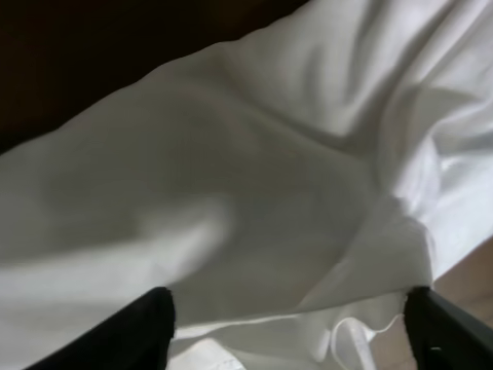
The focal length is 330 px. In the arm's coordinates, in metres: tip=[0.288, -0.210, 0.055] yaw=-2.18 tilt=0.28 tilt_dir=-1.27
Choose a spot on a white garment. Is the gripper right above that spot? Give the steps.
White garment: at (282, 180)
Spot straight below the gripper: (268, 237)
Offset right in the image ≈ 0.006 m
Offset up in the image ≈ 0.025 m
Image right, in the arm's axes = (cos(yaw), sin(yaw)) = (cos(-2.18), sin(-2.18)) = (-0.572, -0.820)
Image up, in the arm's axes = (-sin(yaw), cos(yaw)) = (0.820, -0.572)
Move = offset right · image right + offset up · image up = 0.006 · (-0.572, -0.820) + 0.025 · (0.820, -0.572) = (0.017, -0.019) m
New position = tip + move = (0.288, -0.210) + (0.017, -0.019) = (0.305, -0.229) m
Length of the move = √(0.017² + (-0.019)²) = 0.025 m
Lined up (within 0.02 m)? 0.025 ≥ 0.02, so no
